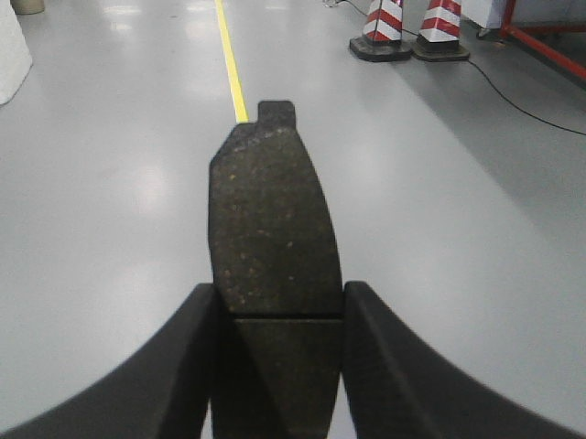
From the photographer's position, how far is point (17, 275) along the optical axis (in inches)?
55.49

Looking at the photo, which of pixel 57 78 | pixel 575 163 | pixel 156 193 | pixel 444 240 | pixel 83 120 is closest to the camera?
pixel 444 240

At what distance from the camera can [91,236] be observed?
1556 millimetres

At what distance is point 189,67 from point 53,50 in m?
0.966

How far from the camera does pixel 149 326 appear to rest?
1253mm

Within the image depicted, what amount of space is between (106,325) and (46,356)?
16.0 cm

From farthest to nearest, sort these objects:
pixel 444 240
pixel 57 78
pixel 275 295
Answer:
pixel 57 78 > pixel 444 240 > pixel 275 295

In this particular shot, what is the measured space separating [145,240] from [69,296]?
29.9cm

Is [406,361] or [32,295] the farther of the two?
[32,295]

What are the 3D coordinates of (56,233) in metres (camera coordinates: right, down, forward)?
(-0.780, 0.117, 1.568)

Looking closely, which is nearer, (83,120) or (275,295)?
(275,295)

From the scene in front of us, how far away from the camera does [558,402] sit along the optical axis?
1.105 m

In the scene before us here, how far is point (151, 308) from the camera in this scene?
1307mm

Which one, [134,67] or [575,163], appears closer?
[575,163]

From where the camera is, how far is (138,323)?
1266mm

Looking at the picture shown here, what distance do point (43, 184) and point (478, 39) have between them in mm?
3007

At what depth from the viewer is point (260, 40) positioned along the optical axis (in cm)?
320.9

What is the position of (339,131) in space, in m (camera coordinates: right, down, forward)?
(0.278, -0.334, 2.189)

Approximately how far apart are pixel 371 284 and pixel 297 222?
1327 millimetres

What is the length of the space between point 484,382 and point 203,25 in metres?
3.132

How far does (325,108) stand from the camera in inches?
93.76

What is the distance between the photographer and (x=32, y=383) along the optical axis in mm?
1118

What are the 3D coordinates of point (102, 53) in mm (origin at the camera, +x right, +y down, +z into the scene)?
(-1176, -959, 2966)
